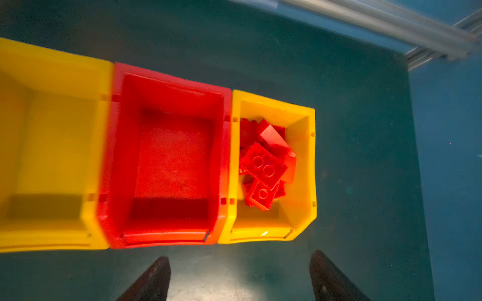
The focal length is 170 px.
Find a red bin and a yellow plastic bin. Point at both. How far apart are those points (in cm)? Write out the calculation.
Red bin: at (163, 196), depth ≈ 23.1 cm
Yellow plastic bin: at (54, 85), depth ≈ 18.9 cm
Difference across the image ≈ 16.3 cm
Depth difference = 23.1 - 18.9 = 4.2 cm
Straight-line distance = √(difference across the image² + depth difference²) = √(16.3² + 4.2²) = 16.8 cm
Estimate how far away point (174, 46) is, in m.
0.260
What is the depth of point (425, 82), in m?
0.437
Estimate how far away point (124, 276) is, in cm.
21.3
